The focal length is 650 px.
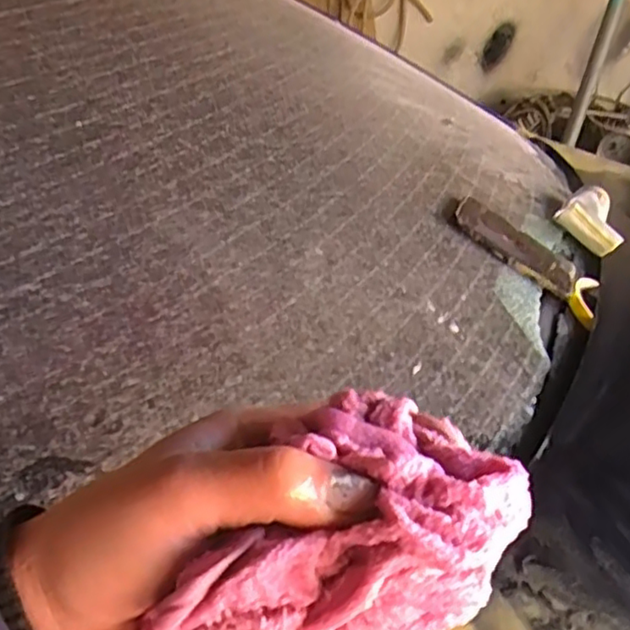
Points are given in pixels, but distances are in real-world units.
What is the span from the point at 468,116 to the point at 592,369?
0.53 meters

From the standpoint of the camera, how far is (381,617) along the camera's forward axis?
0.22m

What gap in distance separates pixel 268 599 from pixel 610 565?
366mm

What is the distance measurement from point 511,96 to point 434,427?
7.861 feet

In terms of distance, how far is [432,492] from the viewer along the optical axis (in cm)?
22.0

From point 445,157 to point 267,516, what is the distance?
0.71 m

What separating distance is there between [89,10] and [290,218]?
1.259 ft

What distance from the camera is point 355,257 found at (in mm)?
628

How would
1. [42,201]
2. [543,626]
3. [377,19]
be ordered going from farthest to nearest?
[377,19], [42,201], [543,626]

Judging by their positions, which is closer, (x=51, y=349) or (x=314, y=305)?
(x=51, y=349)

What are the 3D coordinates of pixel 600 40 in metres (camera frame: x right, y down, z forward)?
(0.881, -0.847, 2.000)

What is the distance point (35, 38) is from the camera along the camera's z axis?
69.2 centimetres

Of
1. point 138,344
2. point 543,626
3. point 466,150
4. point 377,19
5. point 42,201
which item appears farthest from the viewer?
point 377,19

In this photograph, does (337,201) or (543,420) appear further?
(337,201)

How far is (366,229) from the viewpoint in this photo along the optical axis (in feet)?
2.17

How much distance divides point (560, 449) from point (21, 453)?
0.42 m

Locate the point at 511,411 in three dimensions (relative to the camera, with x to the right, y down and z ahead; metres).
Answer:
(0.175, 0.086, 0.580)

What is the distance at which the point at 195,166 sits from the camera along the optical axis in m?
0.63

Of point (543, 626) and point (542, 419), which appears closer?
point (543, 626)

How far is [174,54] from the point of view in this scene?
2.508 feet

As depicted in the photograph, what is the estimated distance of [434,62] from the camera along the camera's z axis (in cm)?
236.7

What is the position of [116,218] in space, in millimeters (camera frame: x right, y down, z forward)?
(-170, -82, 556)

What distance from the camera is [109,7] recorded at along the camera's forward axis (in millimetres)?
778
